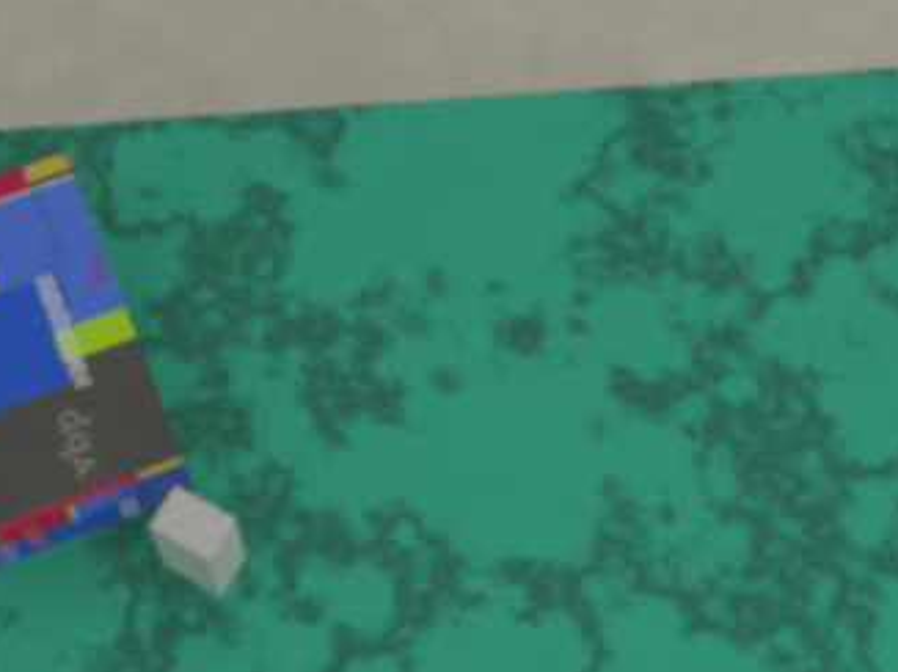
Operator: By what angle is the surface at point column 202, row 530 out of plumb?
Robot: 89°
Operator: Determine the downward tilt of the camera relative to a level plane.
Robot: 67°
